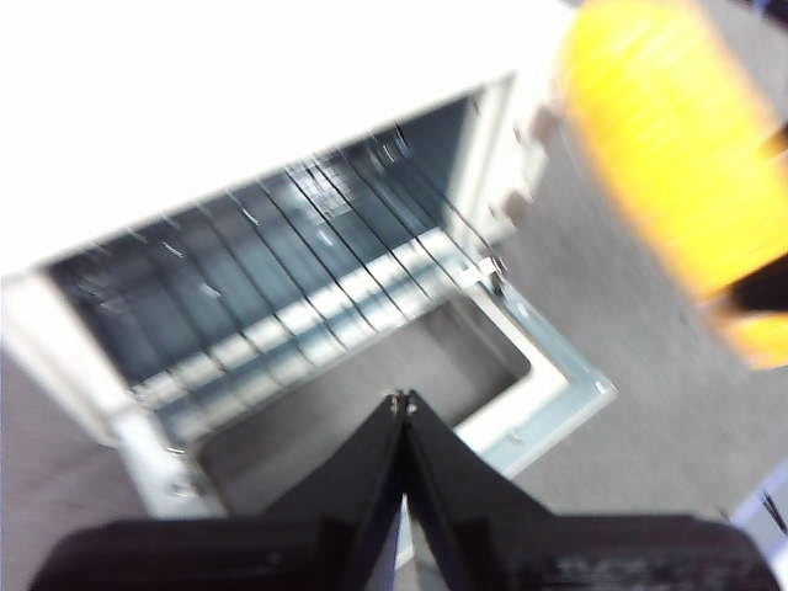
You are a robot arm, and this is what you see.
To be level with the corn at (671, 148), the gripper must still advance eight centimetres.
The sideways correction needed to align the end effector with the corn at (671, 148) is eight centimetres to the right.
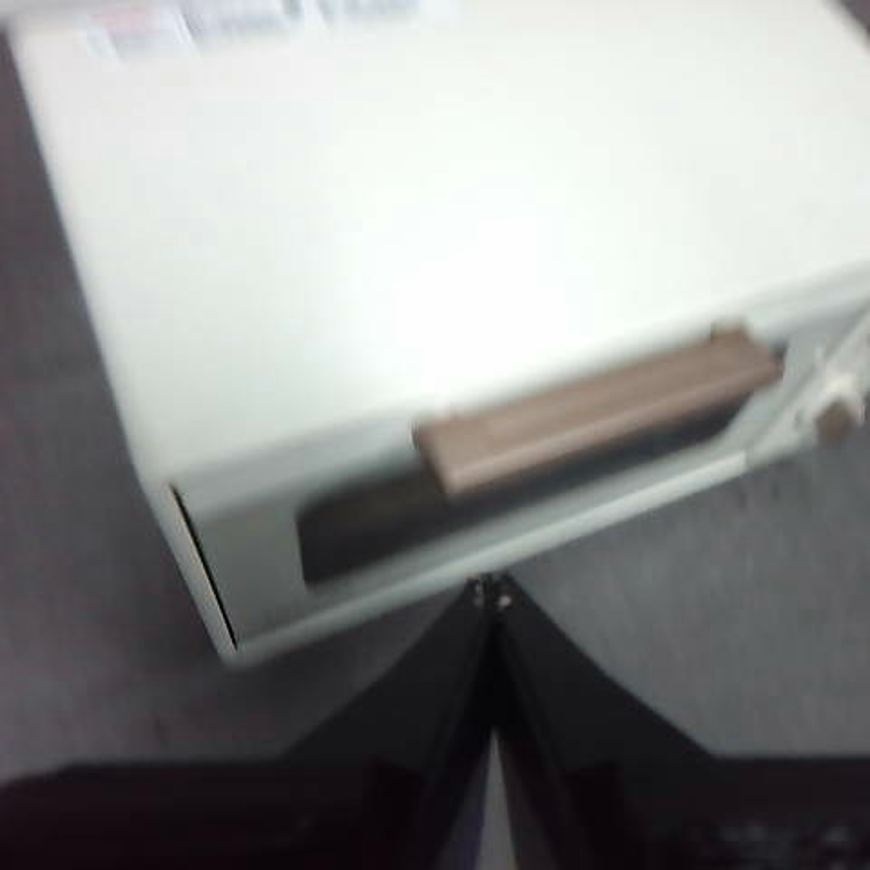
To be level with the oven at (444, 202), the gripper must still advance twenty-one centimetres.
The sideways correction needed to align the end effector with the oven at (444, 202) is two centimetres to the left.
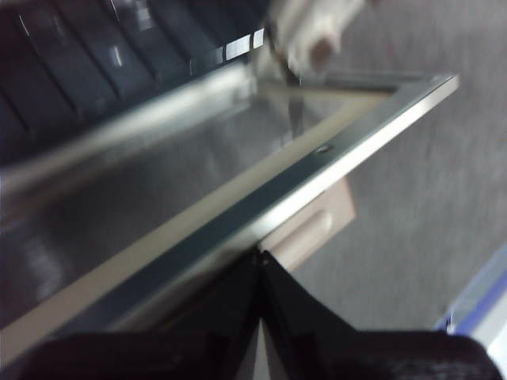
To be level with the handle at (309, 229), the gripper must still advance three centimetres.
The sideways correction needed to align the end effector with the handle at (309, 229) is two centimetres to the right.
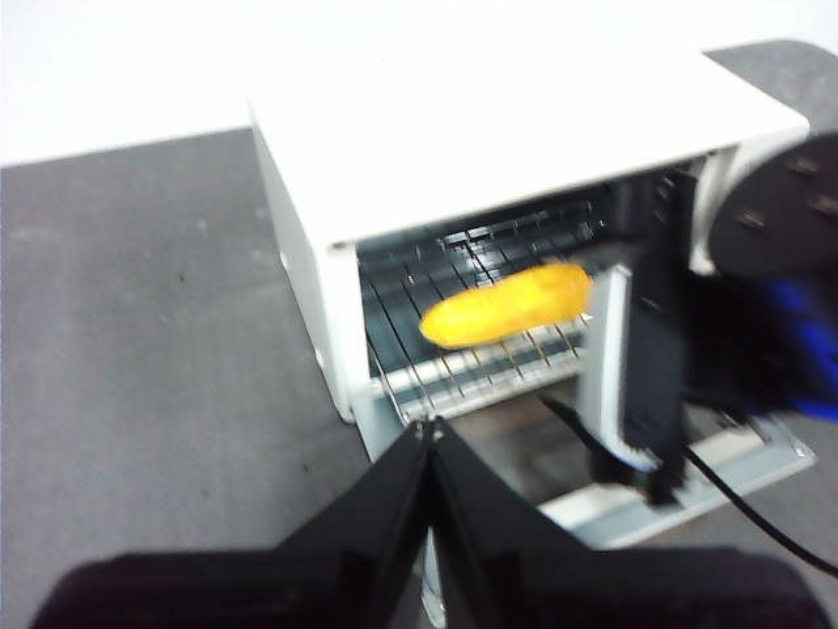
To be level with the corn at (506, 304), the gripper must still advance twenty-nine centimetres.
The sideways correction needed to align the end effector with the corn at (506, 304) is five centimetres to the right.
